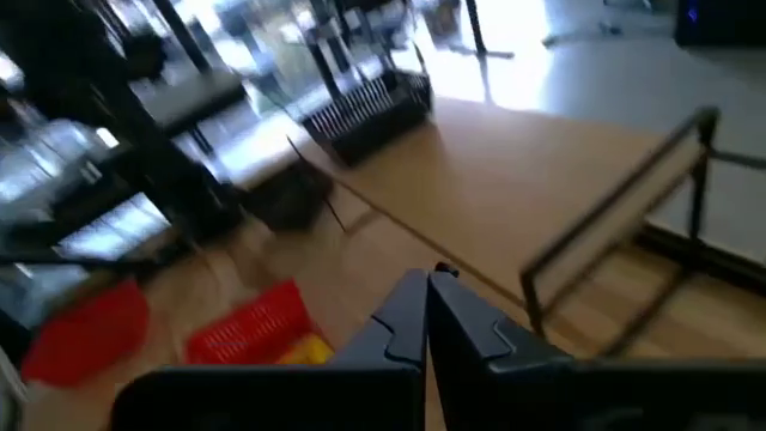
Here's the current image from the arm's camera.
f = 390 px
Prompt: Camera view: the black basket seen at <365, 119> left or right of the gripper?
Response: Left

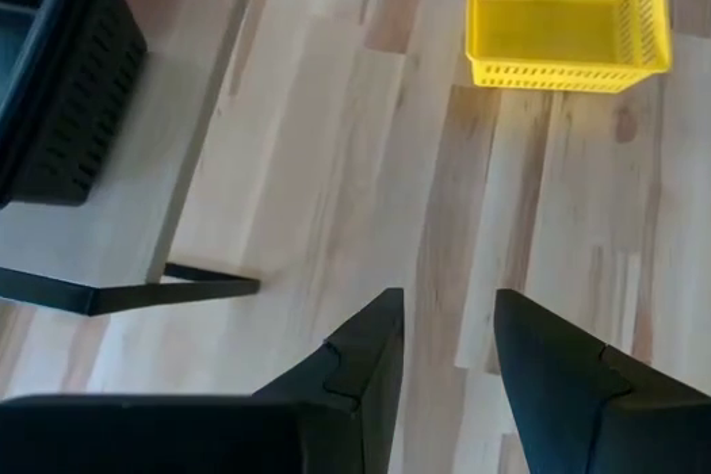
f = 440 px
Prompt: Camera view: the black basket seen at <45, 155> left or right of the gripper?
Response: Left

